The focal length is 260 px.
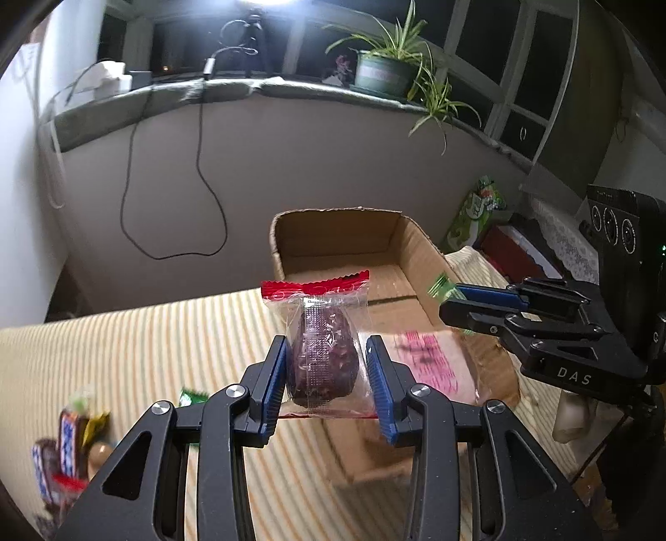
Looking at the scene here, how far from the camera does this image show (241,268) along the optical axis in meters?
0.621

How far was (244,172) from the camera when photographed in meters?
0.460

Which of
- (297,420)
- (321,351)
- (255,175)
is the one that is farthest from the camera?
(255,175)

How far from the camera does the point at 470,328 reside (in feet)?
0.444

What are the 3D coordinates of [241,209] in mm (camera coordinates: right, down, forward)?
(-189, -144, 516)

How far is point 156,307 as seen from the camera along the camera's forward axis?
0.220 m

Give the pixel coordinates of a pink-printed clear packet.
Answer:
(425, 366)

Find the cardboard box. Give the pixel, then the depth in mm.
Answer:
[333,233], 303 mm

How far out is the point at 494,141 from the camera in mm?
637

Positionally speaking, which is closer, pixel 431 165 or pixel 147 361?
pixel 147 361

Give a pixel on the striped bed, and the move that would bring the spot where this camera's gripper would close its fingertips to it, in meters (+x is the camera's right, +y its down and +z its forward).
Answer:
[146, 346], offset (-0.170, 0.030, 0.057)

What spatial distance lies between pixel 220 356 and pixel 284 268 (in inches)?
4.87

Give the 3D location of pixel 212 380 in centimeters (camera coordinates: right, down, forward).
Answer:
(-9.7, 8.8, 18.6)

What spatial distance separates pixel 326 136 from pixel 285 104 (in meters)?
0.113

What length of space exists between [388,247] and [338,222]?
0.086m

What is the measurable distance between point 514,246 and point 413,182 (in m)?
0.415

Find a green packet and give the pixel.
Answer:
(190,398)

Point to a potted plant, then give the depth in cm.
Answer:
(383,75), 44.6 cm

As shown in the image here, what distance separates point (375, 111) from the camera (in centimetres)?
46.2

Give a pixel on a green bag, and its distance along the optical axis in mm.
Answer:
[475,217], 755 mm

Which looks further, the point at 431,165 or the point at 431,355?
the point at 431,165

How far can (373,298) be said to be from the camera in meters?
0.280

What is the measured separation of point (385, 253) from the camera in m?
0.340
